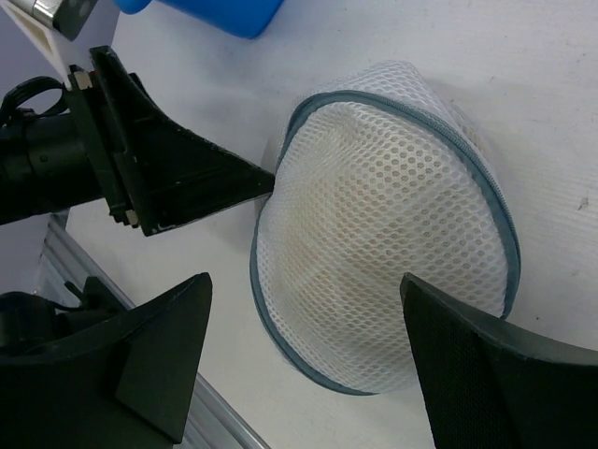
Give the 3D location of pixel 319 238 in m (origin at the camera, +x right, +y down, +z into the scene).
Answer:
(0.006, 0.004, 0.187)

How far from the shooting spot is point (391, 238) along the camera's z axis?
0.168 meters

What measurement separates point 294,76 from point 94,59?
0.619ft

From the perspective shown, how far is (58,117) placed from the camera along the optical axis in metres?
0.219

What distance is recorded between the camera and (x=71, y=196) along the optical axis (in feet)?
0.736

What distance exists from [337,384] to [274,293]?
0.063 meters

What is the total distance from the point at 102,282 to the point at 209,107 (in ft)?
0.952

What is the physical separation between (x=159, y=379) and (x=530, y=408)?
0.290 ft

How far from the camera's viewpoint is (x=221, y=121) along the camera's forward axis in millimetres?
389

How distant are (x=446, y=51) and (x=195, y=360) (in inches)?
9.76

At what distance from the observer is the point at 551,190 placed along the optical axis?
207mm

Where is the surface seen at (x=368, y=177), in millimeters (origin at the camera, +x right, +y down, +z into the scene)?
(28, -24, 168)

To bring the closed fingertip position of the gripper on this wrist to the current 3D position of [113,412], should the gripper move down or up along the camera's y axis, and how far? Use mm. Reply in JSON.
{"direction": "down", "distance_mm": 21}

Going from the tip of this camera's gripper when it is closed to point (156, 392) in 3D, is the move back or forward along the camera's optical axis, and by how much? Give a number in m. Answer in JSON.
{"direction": "back", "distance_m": 0.050}

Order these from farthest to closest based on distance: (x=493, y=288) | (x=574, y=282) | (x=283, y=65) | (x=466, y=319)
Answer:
(x=283, y=65) → (x=574, y=282) → (x=493, y=288) → (x=466, y=319)

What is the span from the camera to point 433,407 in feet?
0.376

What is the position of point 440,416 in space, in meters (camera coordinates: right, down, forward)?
(0.040, 0.055, 0.108)

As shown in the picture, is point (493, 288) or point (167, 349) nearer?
point (167, 349)

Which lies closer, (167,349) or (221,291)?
(167,349)

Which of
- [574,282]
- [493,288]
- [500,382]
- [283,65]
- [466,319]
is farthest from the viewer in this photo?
[283,65]

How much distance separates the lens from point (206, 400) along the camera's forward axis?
0.364m

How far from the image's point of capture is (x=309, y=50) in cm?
32.5

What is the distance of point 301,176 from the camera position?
201mm

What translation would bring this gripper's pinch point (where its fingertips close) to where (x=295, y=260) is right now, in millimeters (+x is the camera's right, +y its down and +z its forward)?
(-4, -2, 49)

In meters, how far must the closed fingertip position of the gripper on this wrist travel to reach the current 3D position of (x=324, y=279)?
0.039

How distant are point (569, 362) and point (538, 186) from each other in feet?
0.592

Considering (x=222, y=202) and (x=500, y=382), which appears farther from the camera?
(x=222, y=202)
